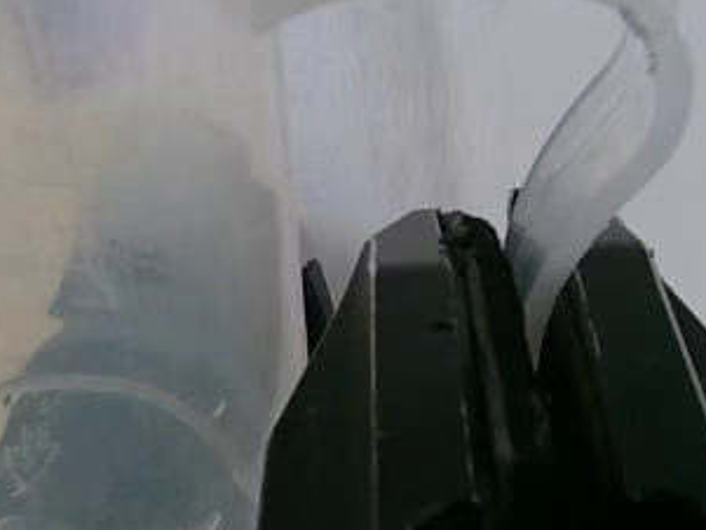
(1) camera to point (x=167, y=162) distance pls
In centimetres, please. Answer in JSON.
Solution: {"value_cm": 13.9}
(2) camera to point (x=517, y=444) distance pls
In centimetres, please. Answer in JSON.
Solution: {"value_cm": 6.2}
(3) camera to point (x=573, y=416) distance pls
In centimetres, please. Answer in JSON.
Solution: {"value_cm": 6.1}
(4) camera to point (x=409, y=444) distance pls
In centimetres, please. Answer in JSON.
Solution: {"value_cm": 5.9}
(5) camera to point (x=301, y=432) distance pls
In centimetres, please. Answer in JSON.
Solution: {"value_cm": 6.2}
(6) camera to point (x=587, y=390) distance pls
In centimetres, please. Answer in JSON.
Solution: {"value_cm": 6.1}
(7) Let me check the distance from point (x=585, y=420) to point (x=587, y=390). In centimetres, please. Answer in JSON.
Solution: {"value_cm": 0.2}
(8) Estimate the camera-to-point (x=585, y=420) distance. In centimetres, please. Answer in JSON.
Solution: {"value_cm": 6.0}
